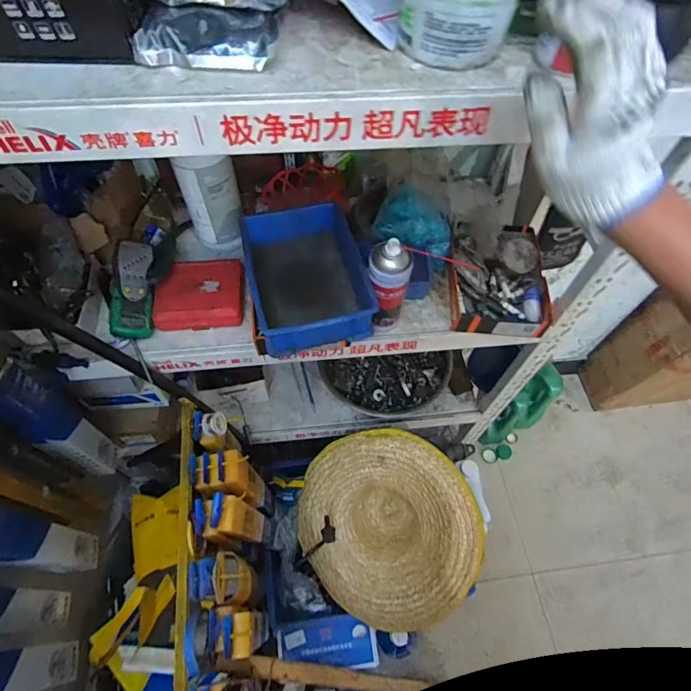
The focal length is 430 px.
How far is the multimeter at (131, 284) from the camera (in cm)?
72.4
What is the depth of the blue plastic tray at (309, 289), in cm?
70.6
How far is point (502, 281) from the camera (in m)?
0.746
